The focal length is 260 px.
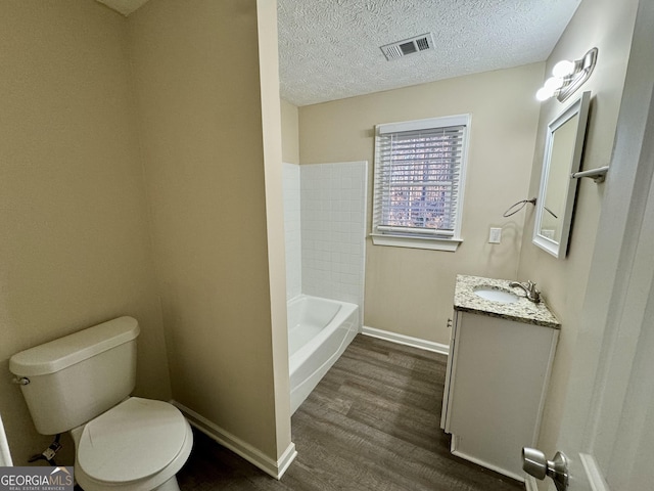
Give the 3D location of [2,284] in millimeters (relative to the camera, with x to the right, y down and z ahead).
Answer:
(-1316, 160, 1040)

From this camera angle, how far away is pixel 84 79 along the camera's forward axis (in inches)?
47.7

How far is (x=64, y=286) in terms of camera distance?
1214mm

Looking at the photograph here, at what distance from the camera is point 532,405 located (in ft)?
4.08

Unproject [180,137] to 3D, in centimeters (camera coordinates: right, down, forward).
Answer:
(-73, -54, 128)

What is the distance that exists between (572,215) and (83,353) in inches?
87.4

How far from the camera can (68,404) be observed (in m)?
1.10

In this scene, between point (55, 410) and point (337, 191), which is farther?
point (337, 191)

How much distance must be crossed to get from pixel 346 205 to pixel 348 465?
1987 millimetres

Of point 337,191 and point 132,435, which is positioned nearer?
point 132,435

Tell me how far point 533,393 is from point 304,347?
139cm

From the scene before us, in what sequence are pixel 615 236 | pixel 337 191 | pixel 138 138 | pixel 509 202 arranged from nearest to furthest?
pixel 615 236 < pixel 138 138 < pixel 509 202 < pixel 337 191

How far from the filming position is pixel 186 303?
1.49 metres

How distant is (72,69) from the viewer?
46.1 inches

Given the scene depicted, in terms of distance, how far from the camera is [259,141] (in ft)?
3.43

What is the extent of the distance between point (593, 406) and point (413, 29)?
5.89 feet

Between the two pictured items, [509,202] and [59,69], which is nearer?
[59,69]

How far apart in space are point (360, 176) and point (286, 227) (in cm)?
88

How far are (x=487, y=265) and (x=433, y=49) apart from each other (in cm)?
162

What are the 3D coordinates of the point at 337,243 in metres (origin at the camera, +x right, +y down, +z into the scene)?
(0.11, -0.02, 2.68)

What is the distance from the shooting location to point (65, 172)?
3.88 ft

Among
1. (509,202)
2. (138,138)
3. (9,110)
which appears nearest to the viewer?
(9,110)

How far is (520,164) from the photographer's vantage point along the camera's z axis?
1902mm
